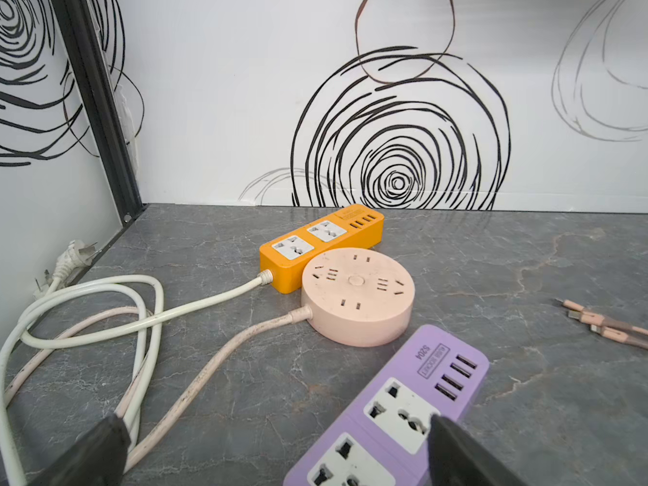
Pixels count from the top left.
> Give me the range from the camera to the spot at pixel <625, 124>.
About 49.4 cm.
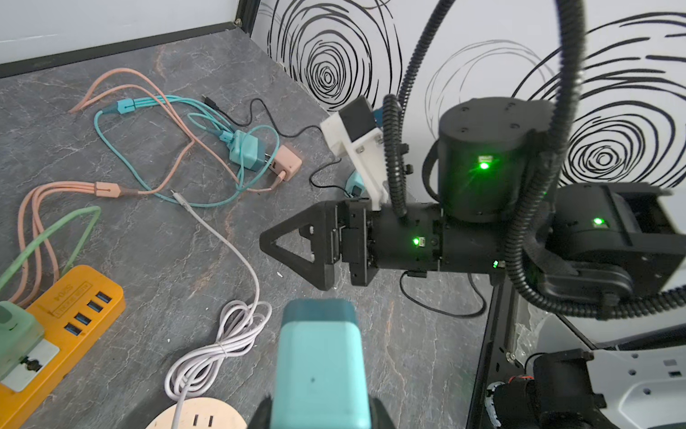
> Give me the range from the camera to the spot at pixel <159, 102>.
About 41.9 cm.
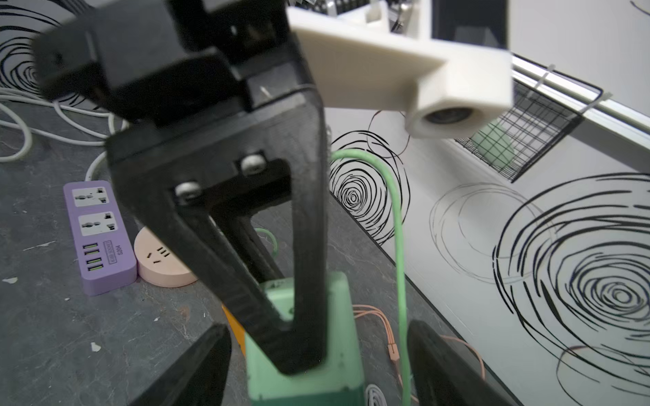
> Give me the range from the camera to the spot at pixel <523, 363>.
About 46.2 cm.
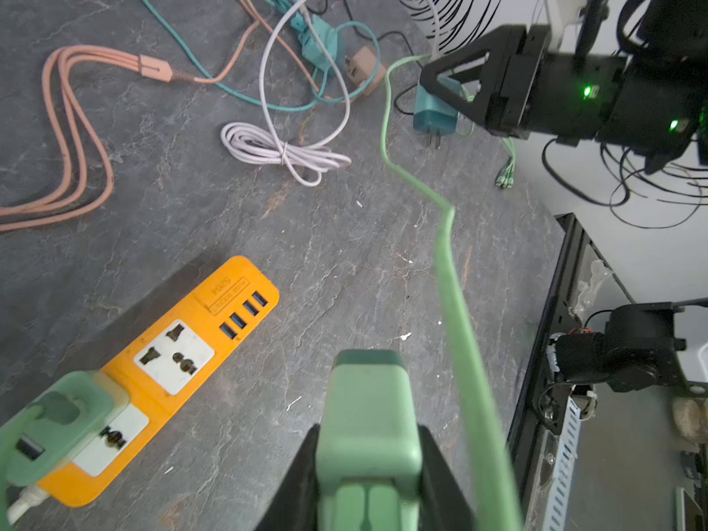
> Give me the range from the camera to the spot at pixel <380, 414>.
About 7.7 cm.
